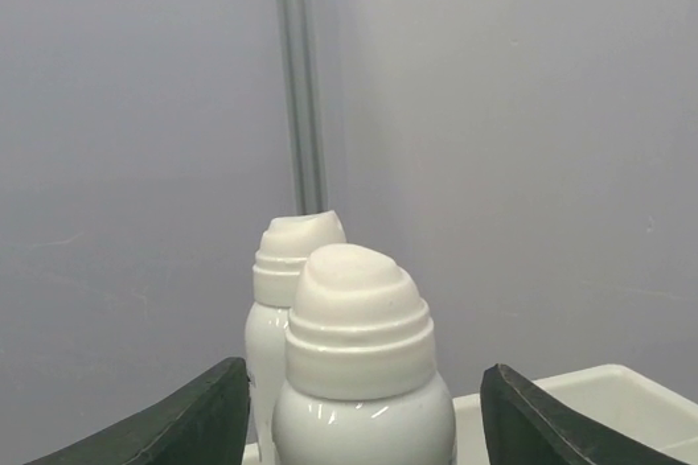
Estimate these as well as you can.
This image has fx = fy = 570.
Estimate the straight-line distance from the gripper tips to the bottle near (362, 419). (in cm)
That's about 3 centimetres.
